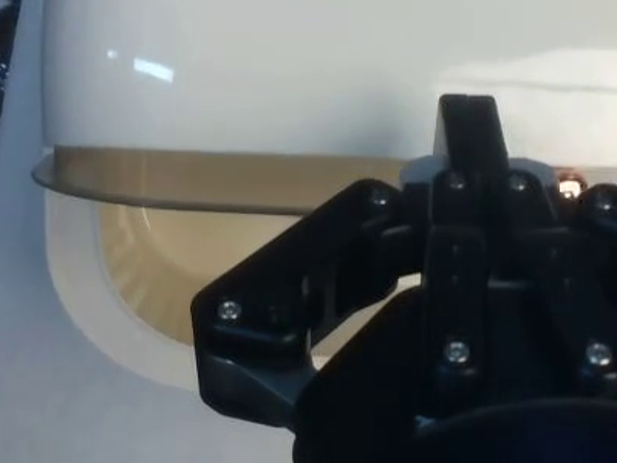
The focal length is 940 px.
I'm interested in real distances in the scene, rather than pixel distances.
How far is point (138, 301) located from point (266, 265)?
0.297 m

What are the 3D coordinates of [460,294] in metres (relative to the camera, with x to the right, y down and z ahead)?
(0.023, 0.010, 0.145)

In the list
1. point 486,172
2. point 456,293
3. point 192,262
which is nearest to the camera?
point 456,293

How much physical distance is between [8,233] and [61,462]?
0.481 feet

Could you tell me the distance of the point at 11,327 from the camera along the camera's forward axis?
57.7cm

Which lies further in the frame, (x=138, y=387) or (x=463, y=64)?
(x=138, y=387)

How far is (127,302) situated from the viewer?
433 mm

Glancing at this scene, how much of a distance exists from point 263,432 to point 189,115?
34.2 cm

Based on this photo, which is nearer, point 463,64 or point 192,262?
point 463,64

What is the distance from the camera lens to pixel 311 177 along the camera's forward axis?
0.290 meters

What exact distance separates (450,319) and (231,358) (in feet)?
0.130

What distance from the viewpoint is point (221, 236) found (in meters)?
0.567

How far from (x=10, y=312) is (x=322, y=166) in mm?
349

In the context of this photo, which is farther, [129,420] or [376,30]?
[129,420]

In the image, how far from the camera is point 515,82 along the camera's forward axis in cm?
28.4

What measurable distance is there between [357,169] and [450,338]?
15.6 cm

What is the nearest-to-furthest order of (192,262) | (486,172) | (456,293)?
(456,293) < (486,172) < (192,262)

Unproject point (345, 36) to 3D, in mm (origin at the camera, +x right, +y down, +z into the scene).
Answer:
(11, -57, 282)

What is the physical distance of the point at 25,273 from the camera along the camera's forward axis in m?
0.573

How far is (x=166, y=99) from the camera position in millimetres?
288

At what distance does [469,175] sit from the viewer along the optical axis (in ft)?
0.605

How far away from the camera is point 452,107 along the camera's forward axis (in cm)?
21.3

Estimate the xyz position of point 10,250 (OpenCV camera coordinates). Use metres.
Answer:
(-0.179, 0.011, 0.571)
